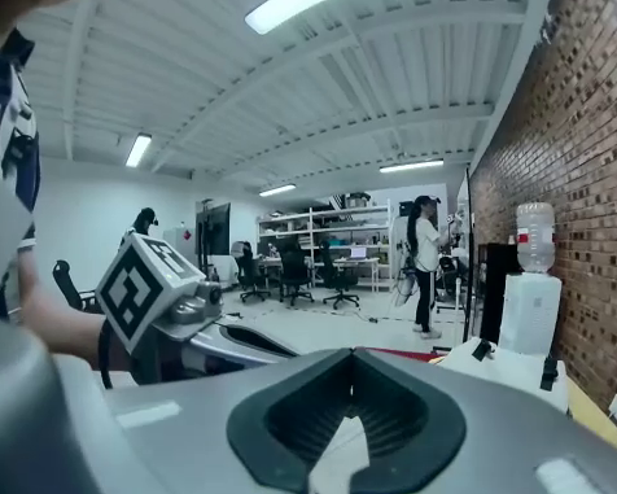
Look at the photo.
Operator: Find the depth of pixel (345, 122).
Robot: About 263.9 centimetres from the camera.
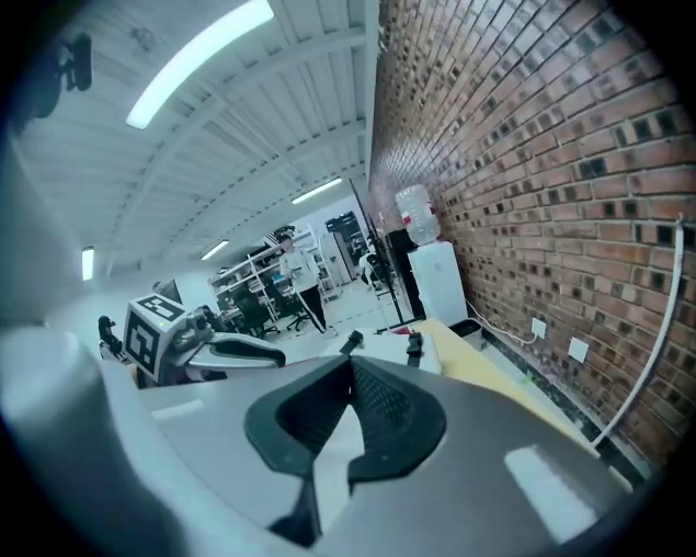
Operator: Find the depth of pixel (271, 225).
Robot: About 404.4 centimetres from the camera.
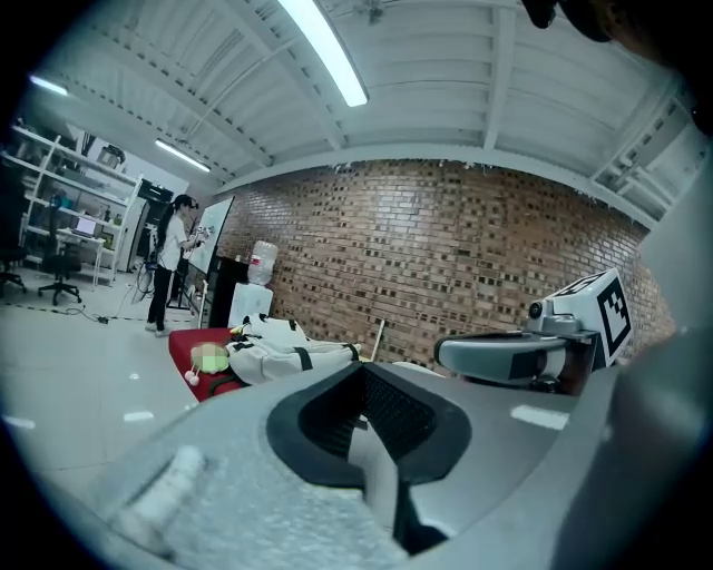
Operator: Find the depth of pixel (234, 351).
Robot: About 36.2 centimetres from the camera.
